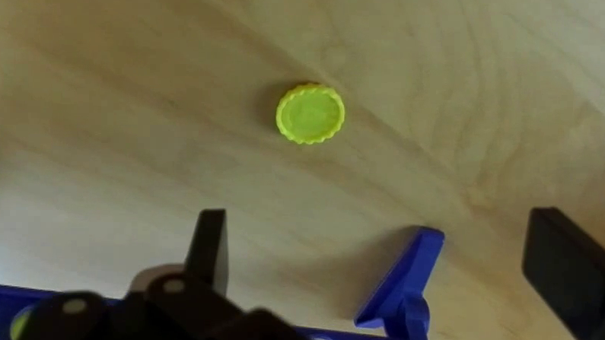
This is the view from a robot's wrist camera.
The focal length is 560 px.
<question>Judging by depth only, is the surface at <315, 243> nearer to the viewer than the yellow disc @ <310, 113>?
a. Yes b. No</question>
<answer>b</answer>
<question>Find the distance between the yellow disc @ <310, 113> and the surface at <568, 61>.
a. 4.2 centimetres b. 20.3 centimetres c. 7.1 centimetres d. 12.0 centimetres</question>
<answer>d</answer>
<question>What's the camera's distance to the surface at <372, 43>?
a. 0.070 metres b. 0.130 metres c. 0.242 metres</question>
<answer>c</answer>
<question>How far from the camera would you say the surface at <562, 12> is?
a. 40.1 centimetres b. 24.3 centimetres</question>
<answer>b</answer>
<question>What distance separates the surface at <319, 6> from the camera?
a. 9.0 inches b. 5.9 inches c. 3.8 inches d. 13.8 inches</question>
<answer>a</answer>
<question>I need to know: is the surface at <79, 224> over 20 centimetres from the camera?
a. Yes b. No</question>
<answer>a</answer>
